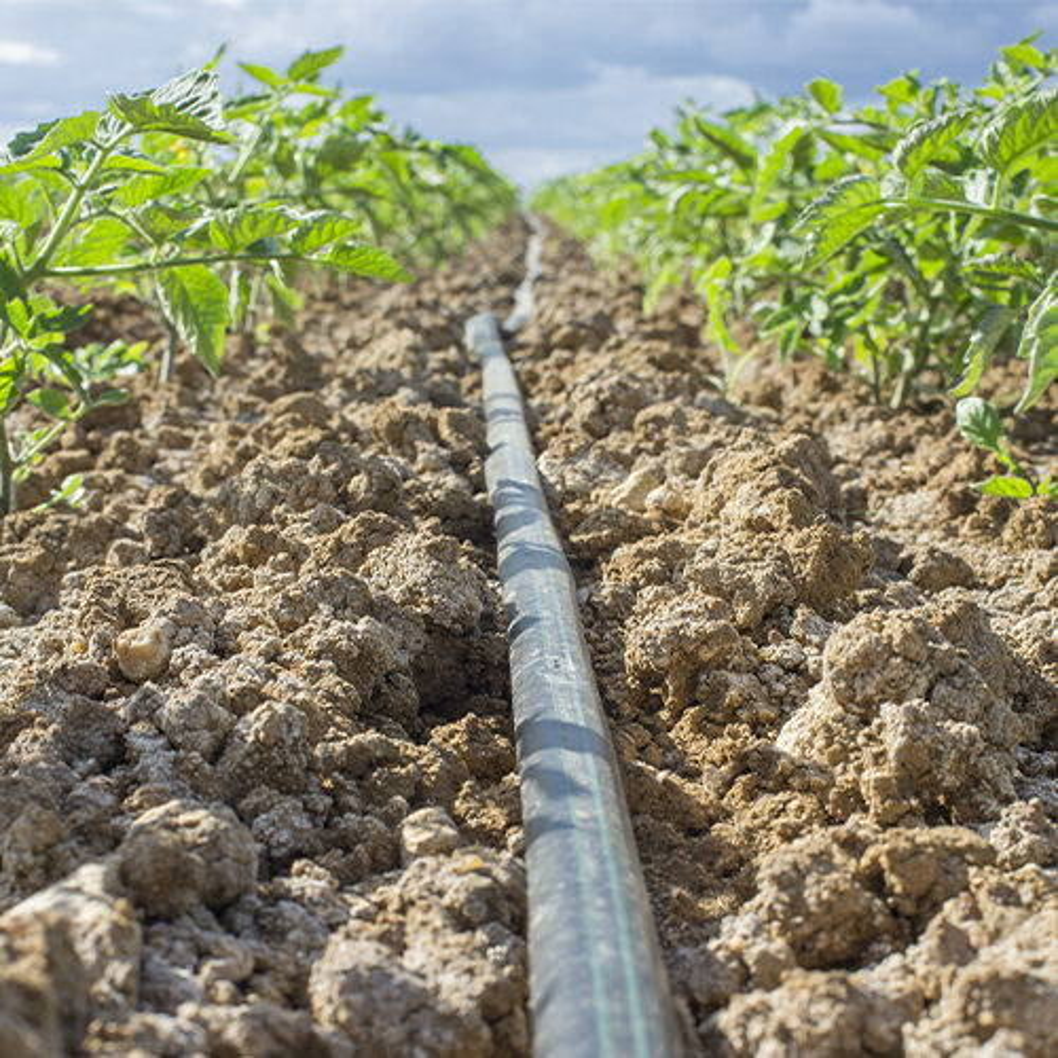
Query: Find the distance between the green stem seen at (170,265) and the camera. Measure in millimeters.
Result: 736 mm
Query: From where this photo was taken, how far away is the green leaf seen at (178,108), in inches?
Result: 27.1 in
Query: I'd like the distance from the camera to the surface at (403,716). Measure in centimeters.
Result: 66.8 cm
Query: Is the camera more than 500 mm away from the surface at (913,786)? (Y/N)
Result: Y
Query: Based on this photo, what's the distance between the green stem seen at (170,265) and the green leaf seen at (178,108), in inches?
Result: 3.0 in
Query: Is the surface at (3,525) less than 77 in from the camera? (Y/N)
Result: Y
